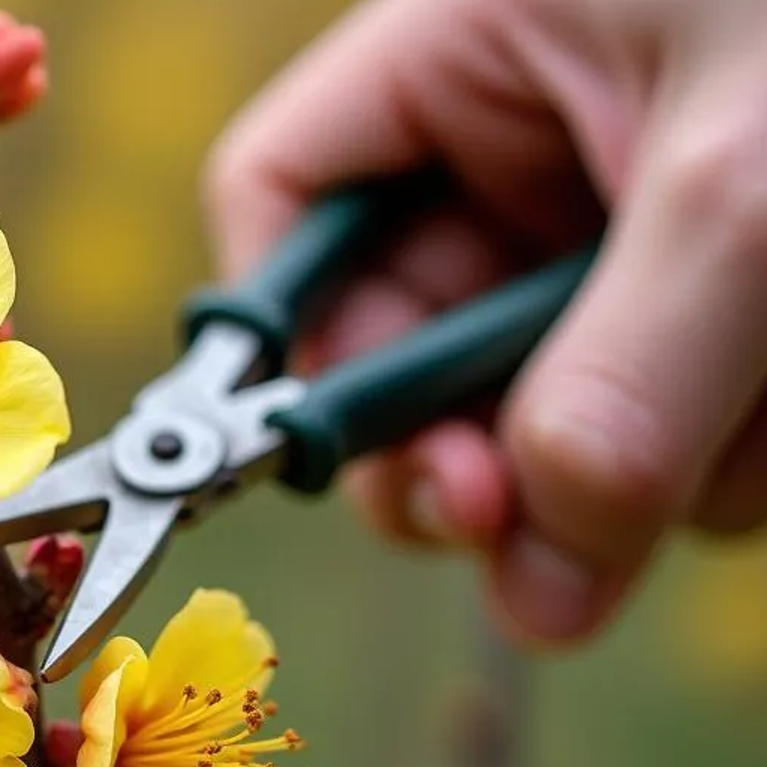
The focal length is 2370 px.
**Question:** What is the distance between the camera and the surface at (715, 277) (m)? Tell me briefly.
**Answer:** Close to 0.324 m.

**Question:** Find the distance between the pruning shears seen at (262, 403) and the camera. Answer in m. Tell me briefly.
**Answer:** The camera is 0.334 m from the pruning shears seen at (262, 403).

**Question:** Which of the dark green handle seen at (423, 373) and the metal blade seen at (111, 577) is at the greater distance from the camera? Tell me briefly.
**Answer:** Probably the dark green handle.

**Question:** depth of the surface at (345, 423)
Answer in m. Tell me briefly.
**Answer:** That's 0.336 m.

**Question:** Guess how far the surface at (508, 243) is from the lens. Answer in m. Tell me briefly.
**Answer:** 0.423 m.

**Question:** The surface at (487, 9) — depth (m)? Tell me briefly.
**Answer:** Around 0.371 m.

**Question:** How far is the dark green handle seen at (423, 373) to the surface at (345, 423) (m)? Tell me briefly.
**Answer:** About 0.018 m.

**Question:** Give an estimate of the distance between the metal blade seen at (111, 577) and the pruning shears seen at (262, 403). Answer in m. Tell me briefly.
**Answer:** Close to 0.059 m.

